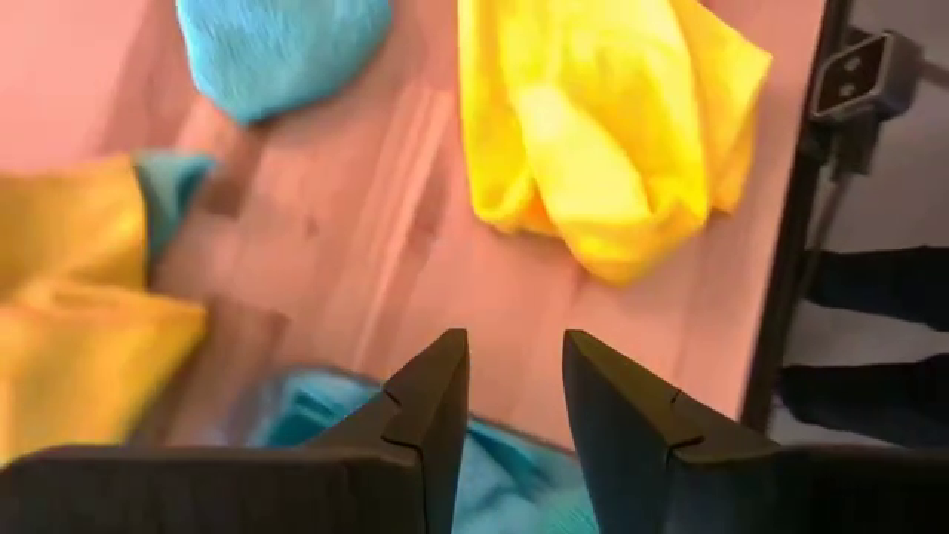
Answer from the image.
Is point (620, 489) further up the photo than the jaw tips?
No

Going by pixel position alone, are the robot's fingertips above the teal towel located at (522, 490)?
Yes

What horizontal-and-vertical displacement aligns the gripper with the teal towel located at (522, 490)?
Right by 0.012 m / down by 0.131 m

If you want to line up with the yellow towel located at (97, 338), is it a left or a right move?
Left

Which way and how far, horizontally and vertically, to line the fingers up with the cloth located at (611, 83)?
Right by 0.068 m / up by 0.063 m

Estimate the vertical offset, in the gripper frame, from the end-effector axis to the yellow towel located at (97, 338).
Down by 0.033 m

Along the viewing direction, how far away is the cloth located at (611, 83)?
0.284 m

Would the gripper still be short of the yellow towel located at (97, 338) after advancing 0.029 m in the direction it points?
Yes

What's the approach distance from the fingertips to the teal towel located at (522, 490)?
0.093 m

